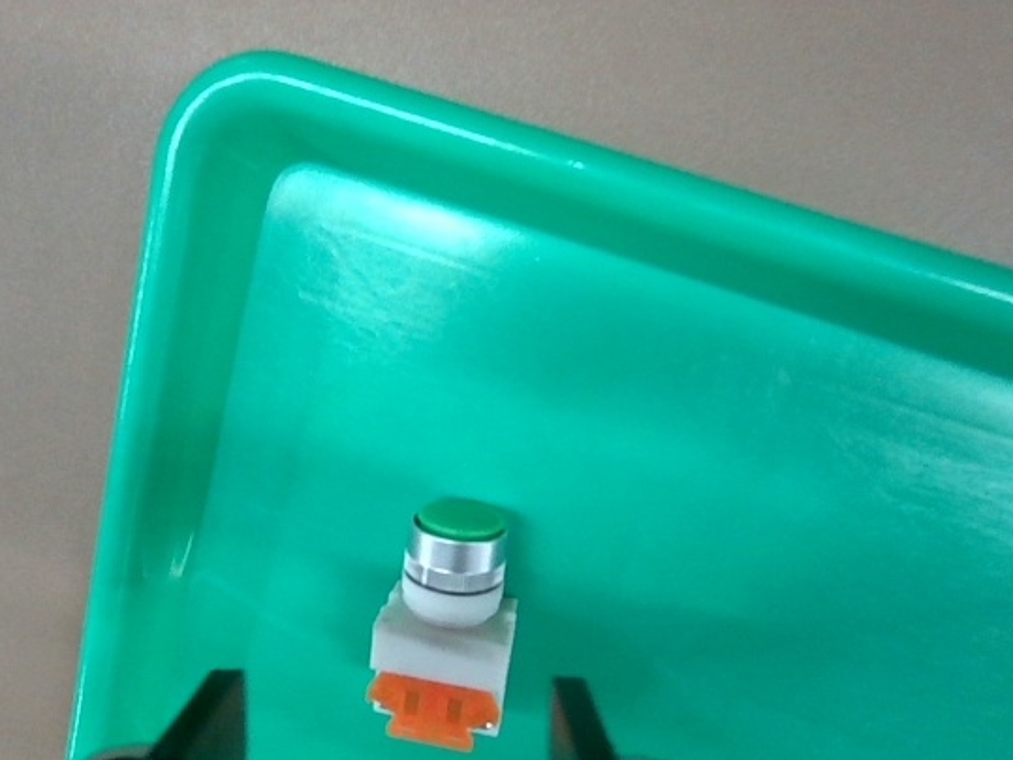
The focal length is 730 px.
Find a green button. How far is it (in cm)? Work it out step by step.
Pixel: (450, 518)
Edge pixels: (416, 520), (504, 520)
Size in pixels = 504 - 416 = 88 px
Real size ≈ 2.5 cm
Depth = focal length * real size / size in pixels = 730 * 2.5 / 88 = 20.7 cm
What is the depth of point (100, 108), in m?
0.197
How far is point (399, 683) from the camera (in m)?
0.197
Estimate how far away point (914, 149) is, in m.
0.167
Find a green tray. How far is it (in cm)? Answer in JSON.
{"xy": [743, 412], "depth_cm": 19.0}
